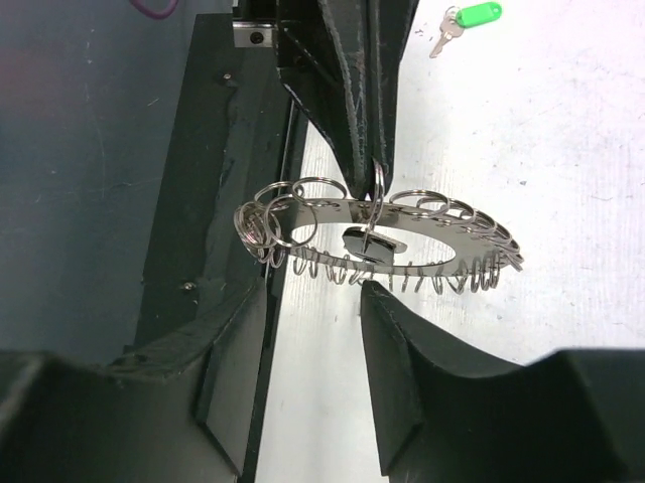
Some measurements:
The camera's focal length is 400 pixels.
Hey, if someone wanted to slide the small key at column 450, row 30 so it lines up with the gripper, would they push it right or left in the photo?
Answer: left
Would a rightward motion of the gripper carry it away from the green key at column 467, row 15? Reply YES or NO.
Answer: NO
